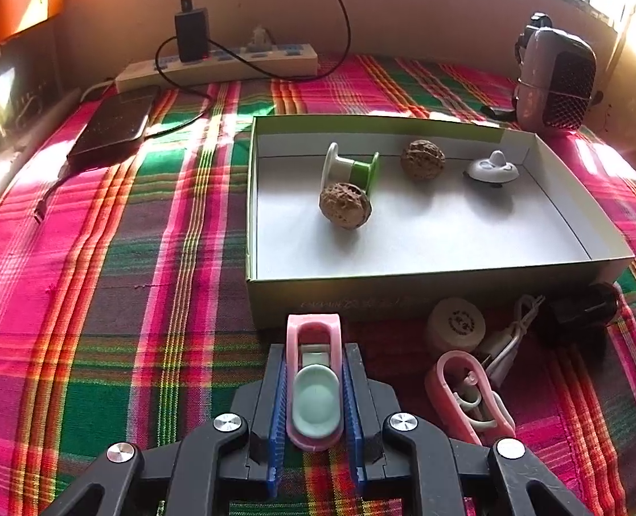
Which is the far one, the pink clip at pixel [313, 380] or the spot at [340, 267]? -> the spot at [340, 267]
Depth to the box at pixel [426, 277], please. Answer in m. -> 0.141 m
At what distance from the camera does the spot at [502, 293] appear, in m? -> 0.159 m
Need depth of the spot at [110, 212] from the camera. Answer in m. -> 0.211 m
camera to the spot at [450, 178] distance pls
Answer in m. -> 0.248 m
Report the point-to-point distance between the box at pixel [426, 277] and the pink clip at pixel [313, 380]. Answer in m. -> 0.067 m
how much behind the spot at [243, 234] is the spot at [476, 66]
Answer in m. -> 0.308 m
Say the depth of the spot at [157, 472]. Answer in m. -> 0.061 m
